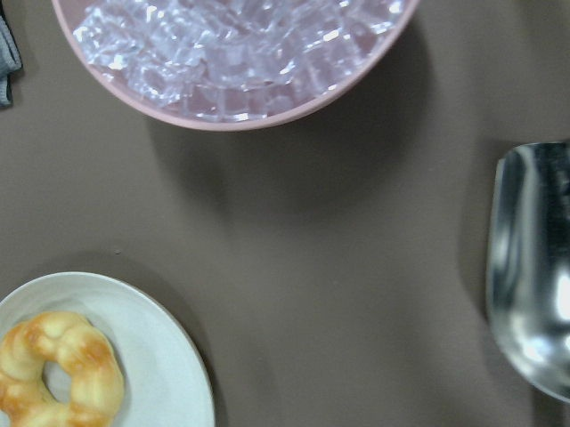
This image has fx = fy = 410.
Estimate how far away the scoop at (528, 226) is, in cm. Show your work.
Physical size ~ 13.8 cm
Edge pixels: (528, 144), (528, 381)
Size in pixels = 381 - 144 = 237 px
Distance = focal length * physical size / size in pixels = 410 * 13.8 / 237 = 23.9 cm
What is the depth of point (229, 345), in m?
0.31
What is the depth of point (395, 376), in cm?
28.4
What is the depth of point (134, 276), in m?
0.32
